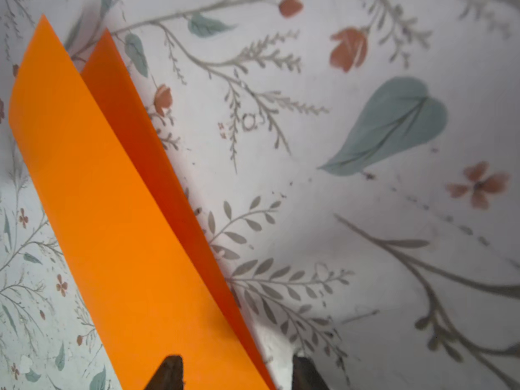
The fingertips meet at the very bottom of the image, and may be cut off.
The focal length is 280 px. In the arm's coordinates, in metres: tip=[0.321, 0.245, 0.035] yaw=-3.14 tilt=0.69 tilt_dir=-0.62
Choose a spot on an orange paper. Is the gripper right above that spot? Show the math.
Orange paper: pixel (154, 311)
Going straight down, the gripper lands at: (262, 346)
Offset right in the picture ~ -0.058 m
Offset up in the picture ~ 0.002 m
Picture right, in the arm's axes = (cos(yaw), sin(yaw)) = (cos(-3.14), sin(-3.14)) = (-1.000, -0.002)
Picture up, in the arm's axes = (-sin(yaw), cos(yaw)) = (0.002, -1.000)
Move = offset right * picture right + offset up * picture up = -0.058 * (-1.000, -0.002) + 0.002 * (0.002, -1.000) = (0.058, -0.002) m
Target = tip + move = (0.321, 0.245) + (0.058, -0.002) = (0.379, 0.243) m
Distance to move = sqrt(0.058**2 + (-0.002)**2) = 0.058 m
Lined up (within 0.02 m)? 0.058 >= 0.02, so no
